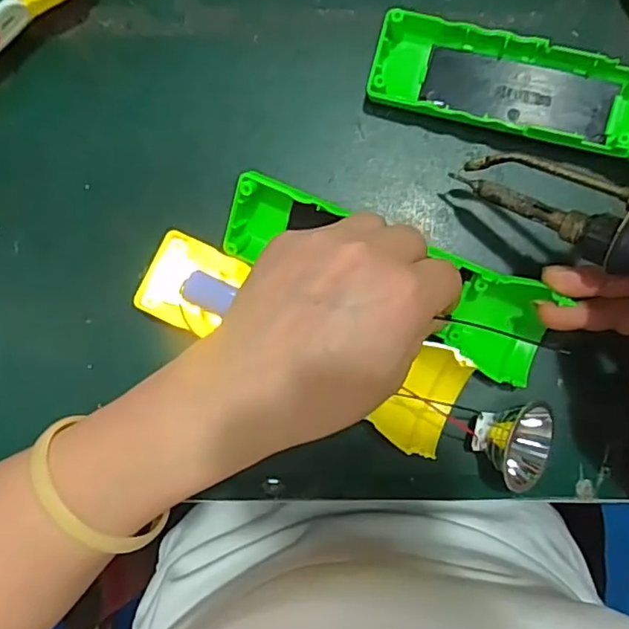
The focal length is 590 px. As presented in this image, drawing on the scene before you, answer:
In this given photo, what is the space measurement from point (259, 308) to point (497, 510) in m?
0.237

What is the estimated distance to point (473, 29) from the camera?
287 mm

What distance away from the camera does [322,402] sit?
21.0cm

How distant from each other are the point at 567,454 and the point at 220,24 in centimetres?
28.4

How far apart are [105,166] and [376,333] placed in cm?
18.8

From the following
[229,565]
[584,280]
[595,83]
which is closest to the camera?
[584,280]

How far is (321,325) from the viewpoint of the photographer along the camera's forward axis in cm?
20.7

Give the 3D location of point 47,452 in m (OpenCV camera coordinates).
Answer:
(-0.103, 0.054, 0.226)

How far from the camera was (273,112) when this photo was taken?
312 millimetres

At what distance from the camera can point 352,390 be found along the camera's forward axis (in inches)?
8.35

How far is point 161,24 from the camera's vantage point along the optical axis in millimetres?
315

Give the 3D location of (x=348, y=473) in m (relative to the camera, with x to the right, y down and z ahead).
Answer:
(0.018, 0.082, 0.296)

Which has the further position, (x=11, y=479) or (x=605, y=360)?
(x=605, y=360)

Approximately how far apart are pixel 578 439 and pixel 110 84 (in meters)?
0.303

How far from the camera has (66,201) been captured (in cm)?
31.5

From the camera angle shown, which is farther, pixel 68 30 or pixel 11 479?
pixel 68 30

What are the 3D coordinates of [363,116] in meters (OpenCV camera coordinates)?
(0.025, -0.100, 0.307)

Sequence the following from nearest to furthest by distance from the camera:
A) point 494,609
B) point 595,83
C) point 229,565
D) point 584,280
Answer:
point 494,609
point 584,280
point 595,83
point 229,565

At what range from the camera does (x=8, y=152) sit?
0.316 metres

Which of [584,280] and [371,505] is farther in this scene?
[371,505]

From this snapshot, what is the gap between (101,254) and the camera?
0.315 metres

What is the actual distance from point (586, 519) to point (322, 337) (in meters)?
0.368

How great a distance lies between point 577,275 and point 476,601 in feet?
0.466
